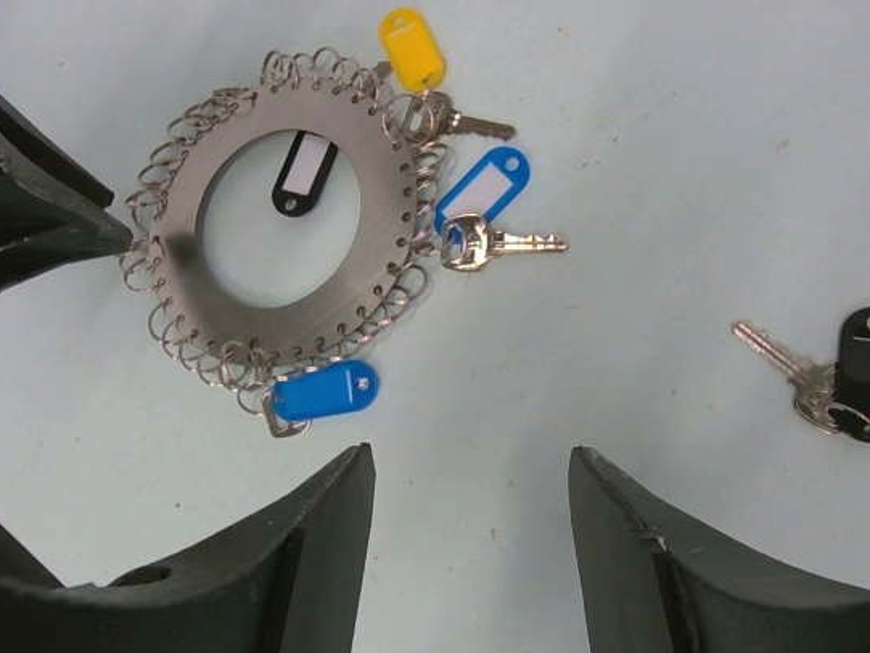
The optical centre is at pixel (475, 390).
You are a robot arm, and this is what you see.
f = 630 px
Using the camera axes x right, y down, z forward, what are the x, y, z coordinates of the yellow-tagged key in millimetres?
(-32, -165, 291)
Express the location of the solid blue tag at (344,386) relative to the camera as a 3D vector in millimetres, with the axes being x right, y down, z forward.
(-55, -1, 266)
